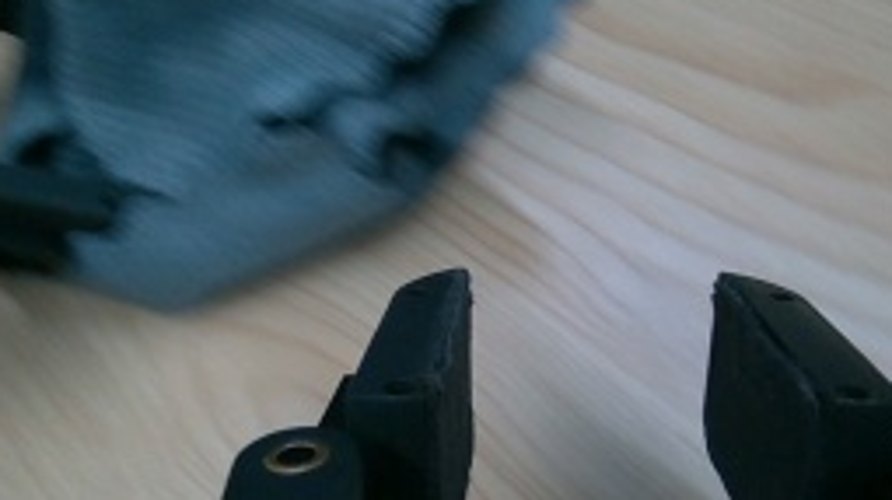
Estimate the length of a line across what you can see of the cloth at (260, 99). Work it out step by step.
Actual size ≈ 10.3 cm
Endpoints: (15, 99), (491, 99)
Size in pixels = 491 - 15 = 476 px
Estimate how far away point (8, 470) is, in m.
0.143
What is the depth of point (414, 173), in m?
0.161
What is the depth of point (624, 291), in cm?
14.5
